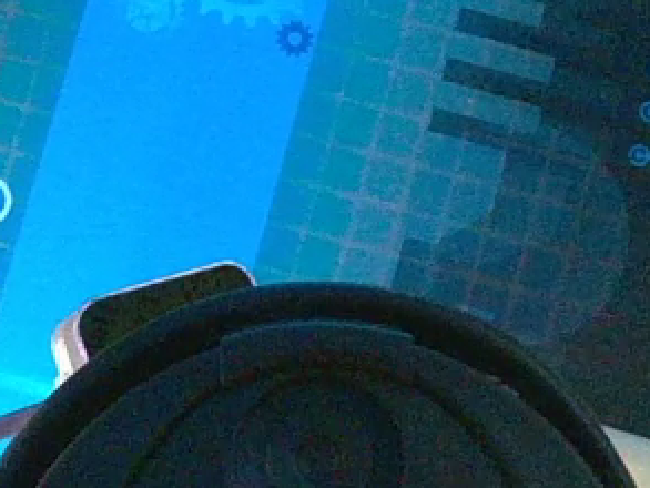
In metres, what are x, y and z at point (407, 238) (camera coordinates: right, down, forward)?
(0.066, -0.004, 0.704)

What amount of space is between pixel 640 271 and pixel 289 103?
0.315 m

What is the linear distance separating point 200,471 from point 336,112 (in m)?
0.632

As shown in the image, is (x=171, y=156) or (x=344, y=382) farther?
(x=171, y=156)

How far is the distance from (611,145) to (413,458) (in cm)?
66.1

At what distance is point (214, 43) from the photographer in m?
0.718

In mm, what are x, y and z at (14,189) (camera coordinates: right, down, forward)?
(-253, -44, 705)

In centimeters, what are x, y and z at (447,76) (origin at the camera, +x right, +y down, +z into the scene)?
(9.9, -13.7, 71.6)

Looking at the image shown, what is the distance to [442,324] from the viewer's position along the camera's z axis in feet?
0.364

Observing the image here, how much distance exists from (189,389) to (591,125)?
0.666 meters

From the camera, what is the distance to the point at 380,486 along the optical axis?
0.096 metres

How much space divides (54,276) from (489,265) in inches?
13.82

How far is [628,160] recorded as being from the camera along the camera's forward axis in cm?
71.1

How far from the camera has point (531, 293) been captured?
2.296ft

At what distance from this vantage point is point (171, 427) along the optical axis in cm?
9.7

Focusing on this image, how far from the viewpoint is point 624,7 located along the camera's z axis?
2.369 feet

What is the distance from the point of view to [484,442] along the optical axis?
0.326 feet

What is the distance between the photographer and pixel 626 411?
0.692 meters

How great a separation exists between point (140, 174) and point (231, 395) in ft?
2.063

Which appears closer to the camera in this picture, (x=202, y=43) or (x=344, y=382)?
(x=344, y=382)

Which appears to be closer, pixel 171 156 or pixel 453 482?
pixel 453 482
